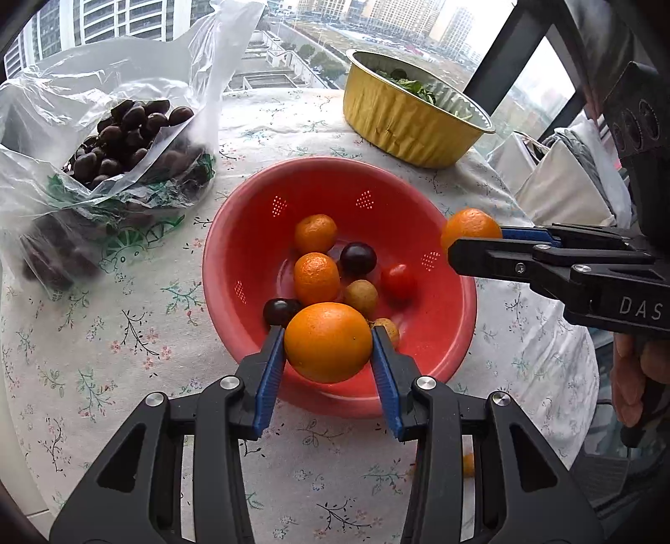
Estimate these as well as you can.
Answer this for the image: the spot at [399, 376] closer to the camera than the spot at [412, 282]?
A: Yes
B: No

A: Yes

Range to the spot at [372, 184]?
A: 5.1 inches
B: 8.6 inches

B: 8.6 inches

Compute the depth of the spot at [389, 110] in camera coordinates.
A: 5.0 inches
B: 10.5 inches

B: 10.5 inches

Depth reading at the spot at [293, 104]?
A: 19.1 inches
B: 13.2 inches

B: 13.2 inches

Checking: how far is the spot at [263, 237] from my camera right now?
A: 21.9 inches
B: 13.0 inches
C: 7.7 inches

C: 7.7 inches

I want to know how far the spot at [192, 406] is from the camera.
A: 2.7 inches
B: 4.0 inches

A: 2.7 inches

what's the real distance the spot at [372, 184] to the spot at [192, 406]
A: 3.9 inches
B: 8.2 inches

B: 8.2 inches

